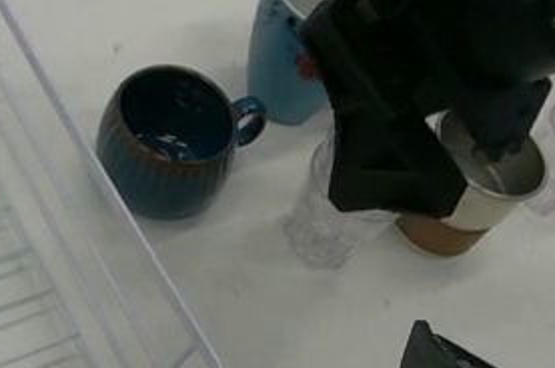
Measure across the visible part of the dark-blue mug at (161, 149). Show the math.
Actual span ~ 8.9 cm
Endpoints: (125, 200), (209, 83)
Span in pixels = sqrt((209 - 125)**2 + (200 - 83)**2) = 144 px
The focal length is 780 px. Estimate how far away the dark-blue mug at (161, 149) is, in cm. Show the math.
Depth = focal length * actual span / span in pixels = 780 * 8.9 / 144 = 48.2 cm
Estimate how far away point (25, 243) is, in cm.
46.1
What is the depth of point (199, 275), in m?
0.481
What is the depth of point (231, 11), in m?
0.609
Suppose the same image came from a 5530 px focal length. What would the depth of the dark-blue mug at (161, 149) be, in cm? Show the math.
Depth = focal length * actual span / span in pixels = 5530 * 8.9 / 144 = 341.8 cm
